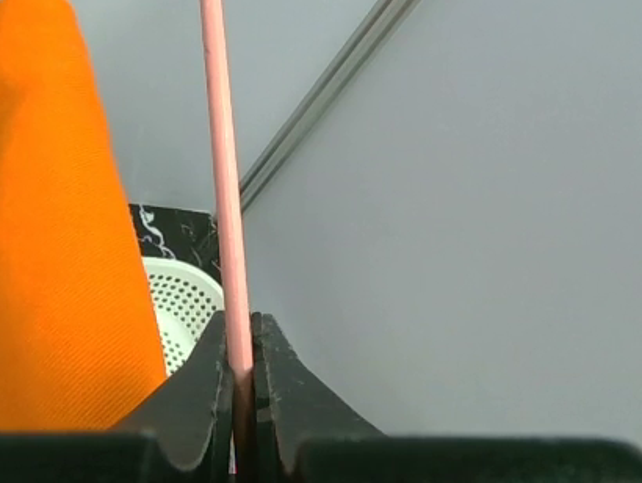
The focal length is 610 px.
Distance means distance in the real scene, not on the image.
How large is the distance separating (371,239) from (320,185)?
11.9 cm

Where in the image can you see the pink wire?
(220,185)

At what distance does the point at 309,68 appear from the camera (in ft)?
2.677

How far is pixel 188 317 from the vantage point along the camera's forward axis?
0.771 metres

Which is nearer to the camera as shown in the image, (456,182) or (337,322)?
(456,182)

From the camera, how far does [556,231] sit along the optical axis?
62.4 cm

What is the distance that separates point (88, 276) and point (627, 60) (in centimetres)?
57.5

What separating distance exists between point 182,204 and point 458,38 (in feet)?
1.535

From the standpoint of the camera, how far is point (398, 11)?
762mm

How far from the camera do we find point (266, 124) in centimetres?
87.1

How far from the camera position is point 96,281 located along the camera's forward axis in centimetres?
16.0

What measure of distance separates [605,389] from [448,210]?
0.242 meters

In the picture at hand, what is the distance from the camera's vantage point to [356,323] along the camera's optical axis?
792 millimetres

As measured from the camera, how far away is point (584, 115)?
61.2 centimetres

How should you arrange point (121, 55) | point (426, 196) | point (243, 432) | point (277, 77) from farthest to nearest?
point (277, 77) → point (426, 196) → point (121, 55) → point (243, 432)

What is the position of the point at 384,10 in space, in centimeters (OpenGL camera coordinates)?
(7.7, 28.4, -76.6)

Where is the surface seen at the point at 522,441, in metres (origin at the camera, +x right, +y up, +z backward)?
(0.011, -0.011, -0.035)

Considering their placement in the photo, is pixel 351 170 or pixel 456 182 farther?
pixel 351 170
